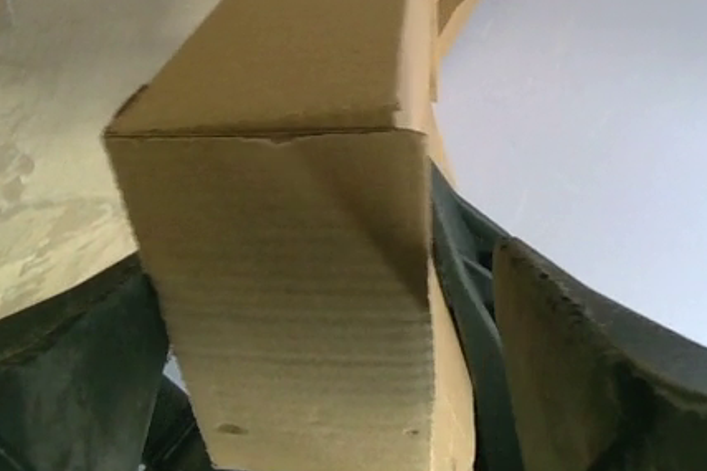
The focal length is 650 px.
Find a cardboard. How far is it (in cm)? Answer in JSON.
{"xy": [270, 161], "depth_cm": 10.3}
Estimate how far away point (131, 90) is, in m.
0.293
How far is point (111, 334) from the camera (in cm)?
10.1
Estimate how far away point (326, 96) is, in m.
0.108
